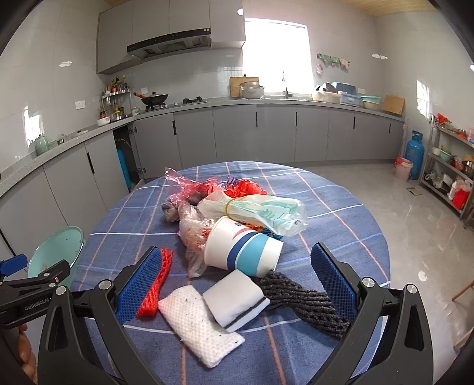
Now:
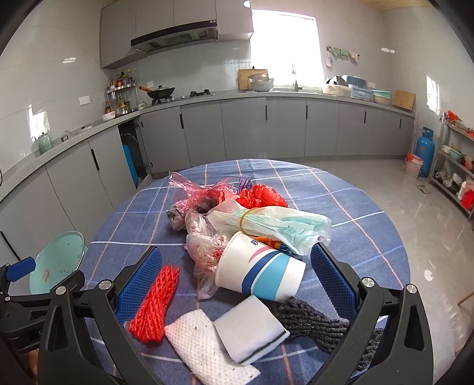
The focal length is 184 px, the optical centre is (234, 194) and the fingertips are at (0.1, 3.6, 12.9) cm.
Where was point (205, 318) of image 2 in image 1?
[195, 292]
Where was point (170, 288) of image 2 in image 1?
[164, 267]
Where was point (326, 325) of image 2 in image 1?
[303, 294]
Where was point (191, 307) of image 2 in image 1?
[183, 284]
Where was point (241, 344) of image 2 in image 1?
[226, 307]
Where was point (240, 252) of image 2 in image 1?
[225, 232]
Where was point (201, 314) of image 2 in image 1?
[191, 288]
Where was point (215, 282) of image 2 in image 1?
[204, 260]
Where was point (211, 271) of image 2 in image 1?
[200, 249]
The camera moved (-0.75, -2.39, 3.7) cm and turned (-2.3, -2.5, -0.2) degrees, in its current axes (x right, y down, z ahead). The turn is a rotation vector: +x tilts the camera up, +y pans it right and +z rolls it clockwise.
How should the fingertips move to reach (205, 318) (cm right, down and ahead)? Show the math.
Same point in image 1: (195, 292)
Lens distortion: too large to triangulate
Estimated depth ≈ 16.1 cm
Right of the camera ≈ -3.1 cm
Down from the camera ≈ 13.2 cm
Offset = (right, down, depth) - fingertips = (-3.1, 13.2, 16.1) - (0.1, 3.6, 12.9) = (-3.2, 9.6, 3.2) cm
Is that point where the fingertips would close? no
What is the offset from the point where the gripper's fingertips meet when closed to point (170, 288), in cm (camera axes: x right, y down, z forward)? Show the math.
Same point in image 1: (164, 267)
Lens distortion: too large to triangulate
Estimated depth ≈ 18.9 cm
Right of the camera ≈ -7.7 cm
Down from the camera ≈ 11.2 cm
Offset = (right, down, depth) - fingertips = (-7.7, 11.2, 18.9) - (0.1, 3.6, 12.9) = (-7.8, 7.6, 6.0) cm
Is that point where the fingertips would close? no
